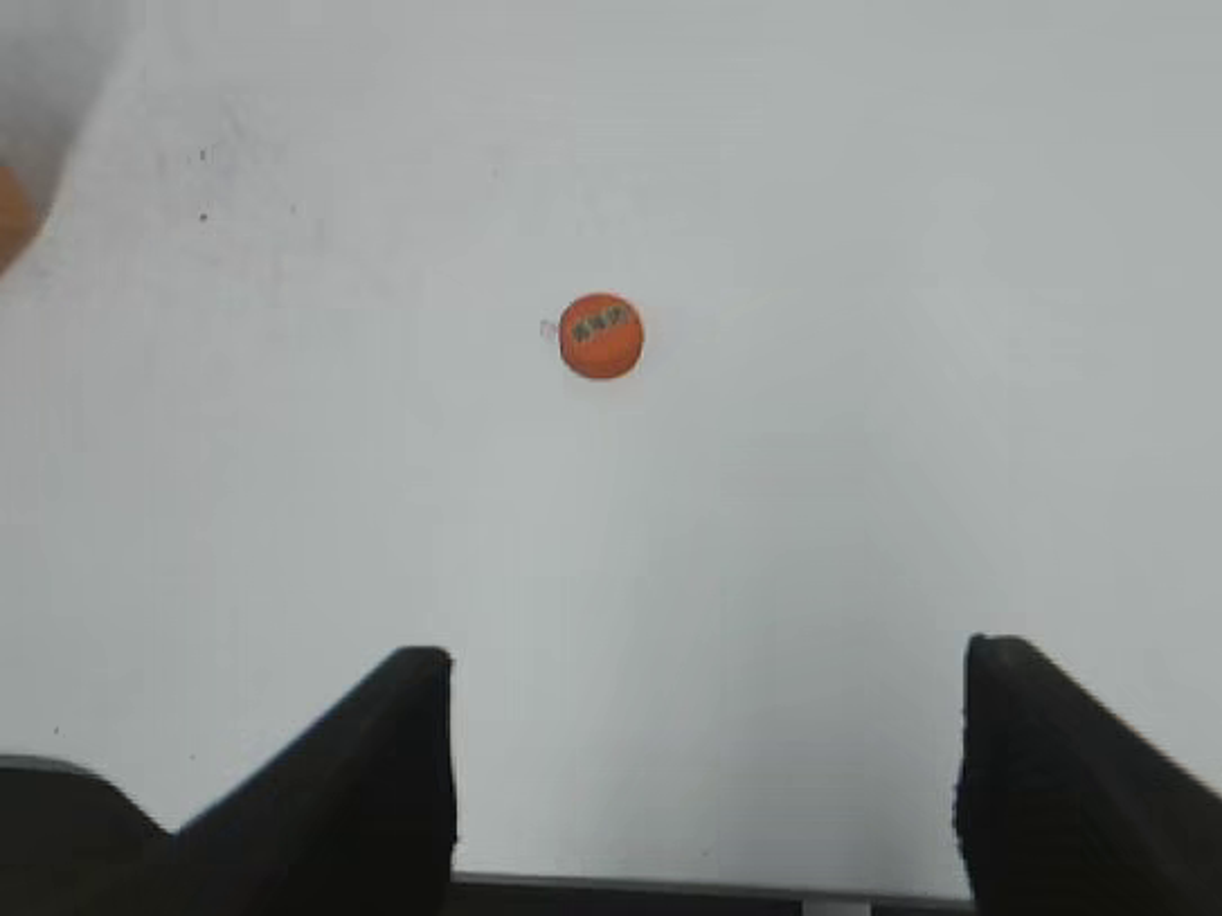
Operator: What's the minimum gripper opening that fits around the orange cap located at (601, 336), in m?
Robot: About 0.028 m.
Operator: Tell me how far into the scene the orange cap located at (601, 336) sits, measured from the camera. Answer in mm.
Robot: About 375 mm from the camera.
